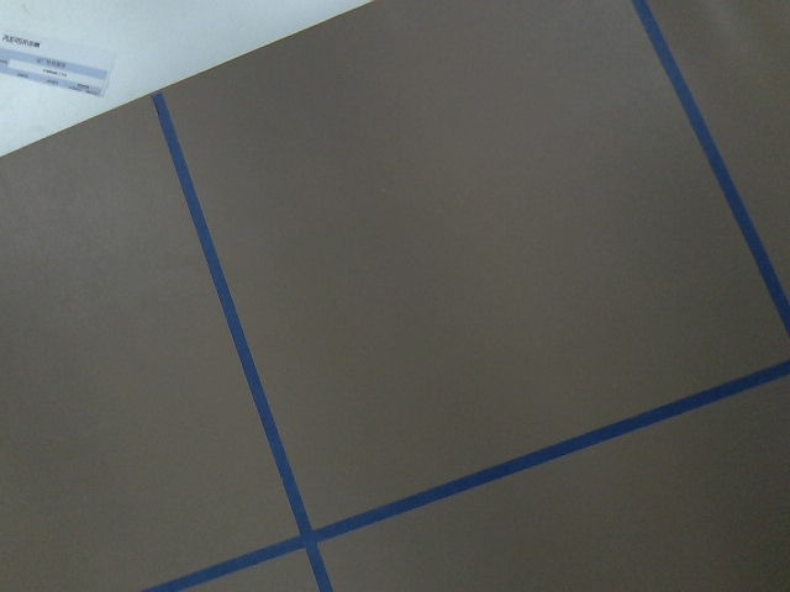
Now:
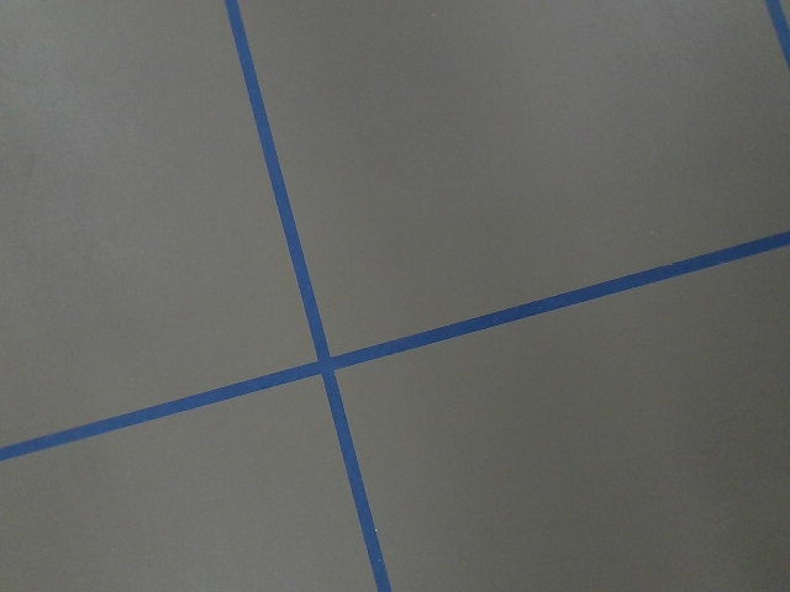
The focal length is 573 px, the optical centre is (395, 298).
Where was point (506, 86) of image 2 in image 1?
[459, 251]
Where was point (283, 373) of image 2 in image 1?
[267, 549]
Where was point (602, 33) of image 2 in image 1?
[548, 192]
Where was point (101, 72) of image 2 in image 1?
[72, 264]
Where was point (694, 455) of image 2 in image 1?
out of view
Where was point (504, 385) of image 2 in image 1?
[483, 548]
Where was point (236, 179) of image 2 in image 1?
[207, 360]
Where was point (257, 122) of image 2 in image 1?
[223, 303]
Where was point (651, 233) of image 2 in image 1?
[613, 386]
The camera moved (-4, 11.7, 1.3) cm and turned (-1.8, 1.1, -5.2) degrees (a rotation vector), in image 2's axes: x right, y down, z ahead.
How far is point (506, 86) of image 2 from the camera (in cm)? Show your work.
Same point in image 1: (459, 251)
Lens distortion: small
Without the rotation = (459, 251) rotated by (1.8, -1.1, 5.2) degrees = (453, 238)
Parallax in y = 238 − 86 = 152 px
Pixels from centre = 238 − 298 = -60 px
Depth = (focal length × move down − pixels from centre × move ahead) / parallax = (573 × 11.7 − (-60) × 1.3) / 152 = (6704.1 − (-78)) / 152 = 6782.1 / 152 = 44.6 cm
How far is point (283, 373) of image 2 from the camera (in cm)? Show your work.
Same point in image 1: (267, 549)
Lens distortion: small
Without the rotation = (267, 549) rotated by (1.8, -1.1, 5.2) degrees = (236, 516)
Parallax in y = 516 − 373 = 143 px
Pixels from centre = 516 − 298 = 218 px
Depth = (focal length × move down − pixels from centre × move ahead) / parallax = (573 × 11.7 − 218 × 1.3) / 143 = (6704.1 − 283.4) / 143 = 6420.7 / 143 = 44.9 cm
